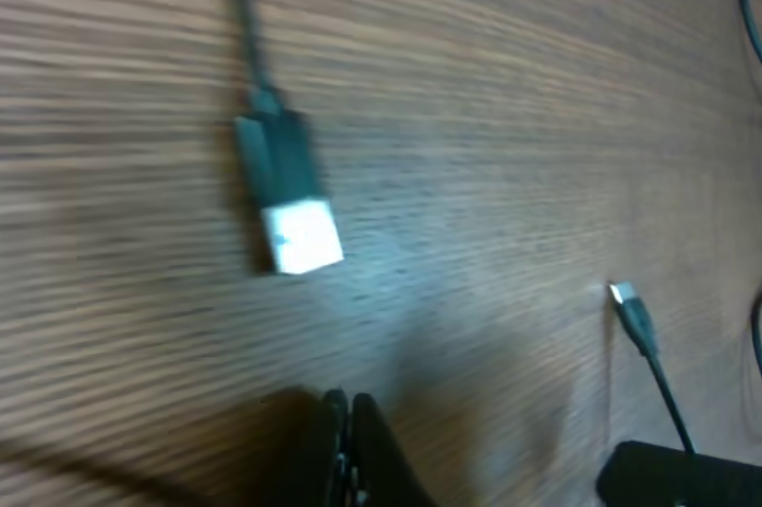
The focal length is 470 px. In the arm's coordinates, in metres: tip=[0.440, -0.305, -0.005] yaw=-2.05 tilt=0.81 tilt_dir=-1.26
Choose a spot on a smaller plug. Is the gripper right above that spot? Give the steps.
Smaller plug: pixel (627, 303)
Going straight down, the gripper lands at: (335, 409)
Gap right in the image: about 0.133 m
Gap up in the image: about 0.022 m
Image right, in the arm's axes = (cos(yaw), sin(yaw)) = (cos(-2.05), sin(-2.05)) = (-0.461, -0.887)
Image up, in the arm's axes = (-sin(yaw), cos(yaw)) = (0.887, -0.461)
Move = gap right * image right + gap up * image up = 0.133 * (-0.461, -0.887) + 0.022 * (0.887, -0.461) = (-0.042, -0.128) m
New position = tip + move = (0.440, -0.305) + (-0.042, -0.128) = (0.398, -0.433) m
Distance to move = sqrt((-0.042)^2 + (-0.128)^2) = 0.135 m
Lined up (within 0.02 m)? 0.135 >= 0.02, so no
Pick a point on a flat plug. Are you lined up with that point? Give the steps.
Flat plug: pixel (288, 205)
Going straight down, the gripper lands at: (335, 409)
Gap right in the image: about -0.017 m
Gap up in the image: about 0.041 m
Image right, in the arm's axes = (cos(yaw), sin(yaw)) = (cos(-2.05), sin(-2.05)) = (-0.461, -0.887)
Image up, in the arm's axes = (-sin(yaw), cos(yaw)) = (0.887, -0.461)
Move = gap right * image right + gap up * image up = -0.017 * (-0.461, -0.887) + 0.041 * (0.887, -0.461) = (0.044, -0.004) m
New position = tip + move = (0.440, -0.305) + (0.044, -0.004) = (0.484, -0.309) m
Distance to move = sqrt(0.044^2 + (-0.004)^2) = 0.044 m
Lined up (within 0.02 m)? 0.044 >= 0.02, so no
